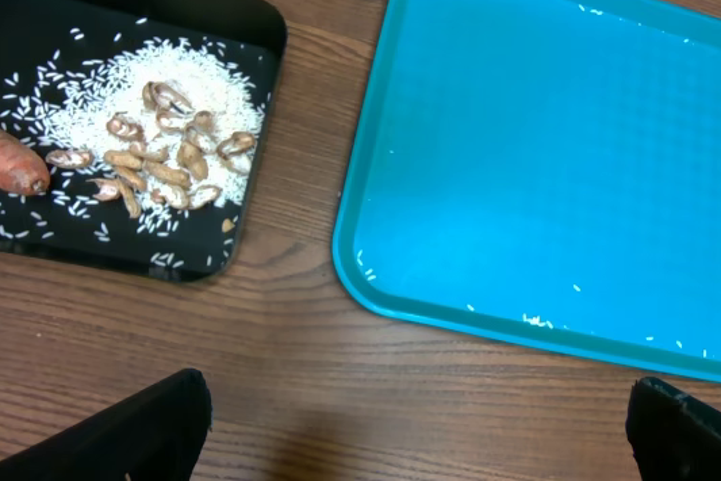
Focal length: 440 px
How far are the pincers' tips from the black tray at 68,244, in cm? Format: JSON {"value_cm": 28.3}
